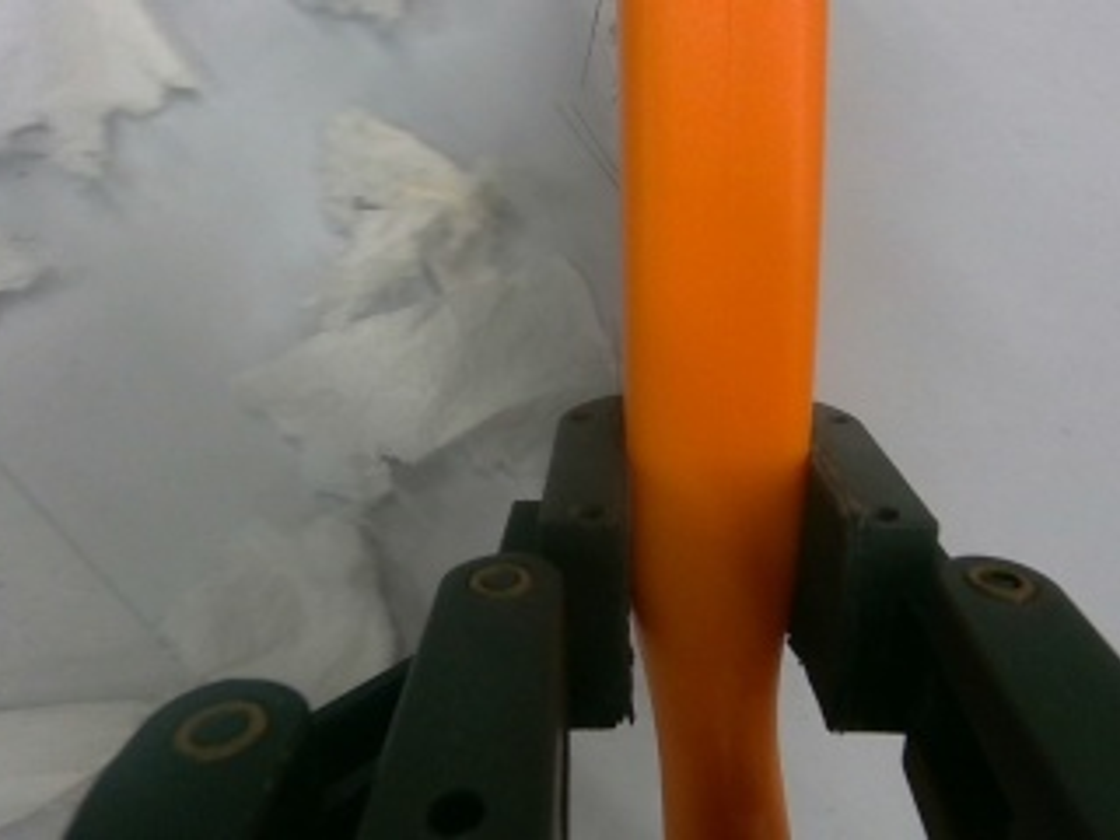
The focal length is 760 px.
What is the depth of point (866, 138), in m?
0.175
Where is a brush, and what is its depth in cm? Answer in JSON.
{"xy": [719, 264], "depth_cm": 8.0}
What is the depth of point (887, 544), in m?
0.075
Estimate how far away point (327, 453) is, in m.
0.141
